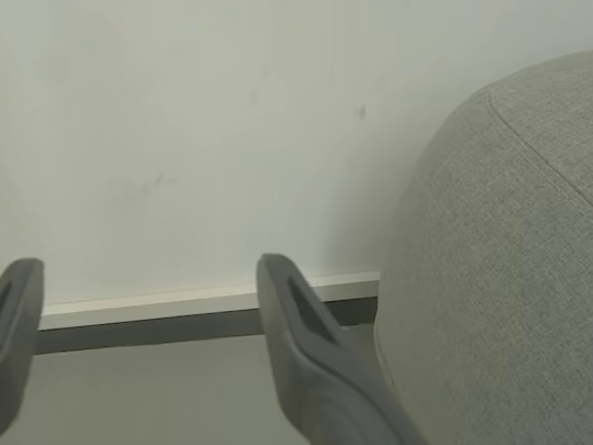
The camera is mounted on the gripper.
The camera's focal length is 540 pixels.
**Question:** Pixel (55, 234) is how far from the camera?
**Answer:** 47.4 cm

**Question:** Does the gap between the lens and pixel (415, 118) exceed 20 cm? Answer yes or no.
**Answer:** yes

**Question:** 31 cm: is pixel (94, 186) farther than that from the camera? Answer yes or no.
**Answer:** yes

**Question:** Which of pixel (362, 304) and pixel (44, 144) is the camera farther from?
**Answer:** pixel (362, 304)

**Question:** How far back from the lens is pixel (93, 107)?
**Answer:** 41.4 cm

**Question:** Is pixel (487, 382) less than 19 cm away from where the picture was taken? Answer yes or no.
**Answer:** no

